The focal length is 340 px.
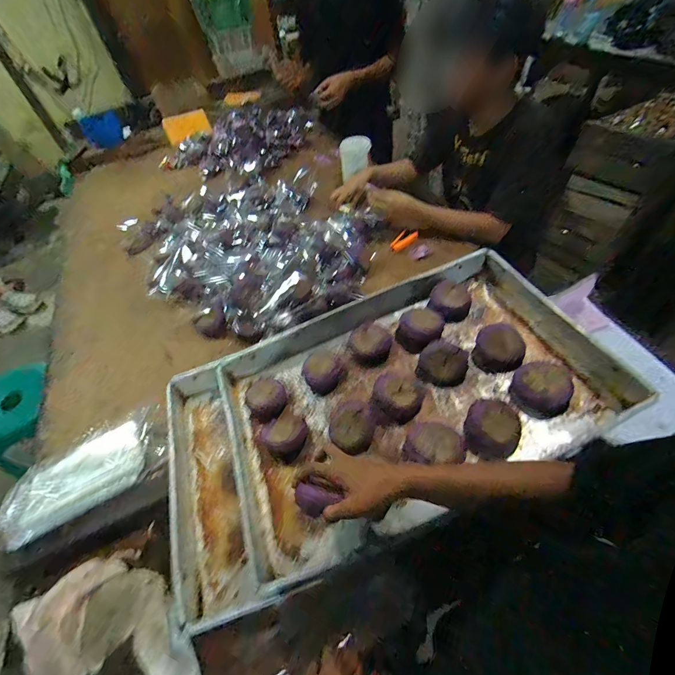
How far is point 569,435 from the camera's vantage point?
52.4cm

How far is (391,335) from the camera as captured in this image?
27.72 inches

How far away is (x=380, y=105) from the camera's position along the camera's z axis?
154.1 centimetres

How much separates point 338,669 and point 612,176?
1.636 m

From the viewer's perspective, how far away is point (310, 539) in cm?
50.8

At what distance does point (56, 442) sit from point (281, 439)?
1.832ft

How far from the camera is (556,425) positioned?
0.540 meters

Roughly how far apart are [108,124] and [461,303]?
184.6 cm

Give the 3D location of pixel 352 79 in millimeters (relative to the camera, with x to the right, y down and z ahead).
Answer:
(61, -1063, 1425)

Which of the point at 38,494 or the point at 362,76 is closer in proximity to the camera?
the point at 38,494

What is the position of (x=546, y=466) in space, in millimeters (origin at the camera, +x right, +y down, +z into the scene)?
(245, 151, 402)

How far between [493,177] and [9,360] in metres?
2.538

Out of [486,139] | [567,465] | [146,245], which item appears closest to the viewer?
[567,465]

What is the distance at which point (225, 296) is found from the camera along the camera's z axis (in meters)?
0.875

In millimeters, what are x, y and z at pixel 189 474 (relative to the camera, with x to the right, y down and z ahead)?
(-259, 240, 603)

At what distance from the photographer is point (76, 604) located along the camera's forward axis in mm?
469

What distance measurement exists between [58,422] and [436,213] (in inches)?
44.04

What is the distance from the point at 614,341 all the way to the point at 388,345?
471 millimetres

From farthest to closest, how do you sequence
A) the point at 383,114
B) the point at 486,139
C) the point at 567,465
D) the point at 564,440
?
the point at 383,114 → the point at 486,139 → the point at 564,440 → the point at 567,465

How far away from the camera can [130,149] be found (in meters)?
1.633

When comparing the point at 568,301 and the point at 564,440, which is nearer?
the point at 564,440

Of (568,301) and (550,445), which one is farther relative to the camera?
(568,301)

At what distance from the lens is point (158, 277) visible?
973 mm
